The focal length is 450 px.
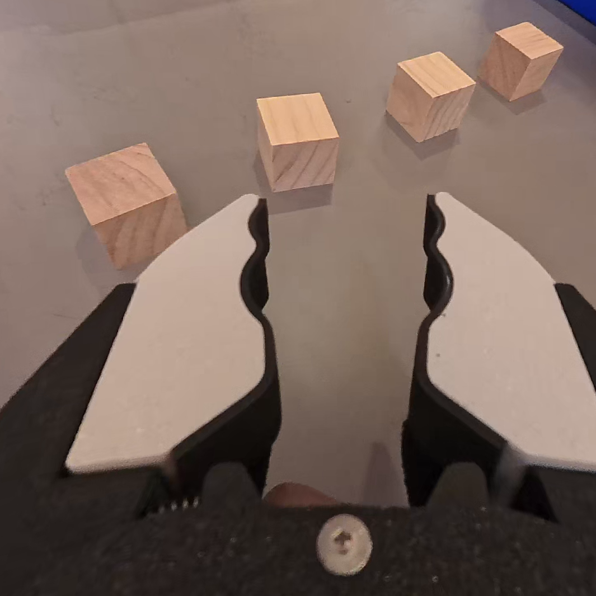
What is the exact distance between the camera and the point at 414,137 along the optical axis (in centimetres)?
29.1

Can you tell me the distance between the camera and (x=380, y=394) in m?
0.215

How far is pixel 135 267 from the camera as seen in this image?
241 millimetres

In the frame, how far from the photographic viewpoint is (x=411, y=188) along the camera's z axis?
0.273 metres

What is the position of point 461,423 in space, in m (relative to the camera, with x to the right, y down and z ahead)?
(0.025, 0.018, 0.068)

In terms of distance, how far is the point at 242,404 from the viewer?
73 millimetres

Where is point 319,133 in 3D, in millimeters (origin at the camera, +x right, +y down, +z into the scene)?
(13, -92, 239)

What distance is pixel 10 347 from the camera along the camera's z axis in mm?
222

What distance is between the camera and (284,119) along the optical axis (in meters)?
0.243

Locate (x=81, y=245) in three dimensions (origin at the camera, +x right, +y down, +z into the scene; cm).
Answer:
(-10.9, -3.0, 24.6)

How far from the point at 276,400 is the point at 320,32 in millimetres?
359

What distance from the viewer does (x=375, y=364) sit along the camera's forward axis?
0.221m

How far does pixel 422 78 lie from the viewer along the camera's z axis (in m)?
0.265
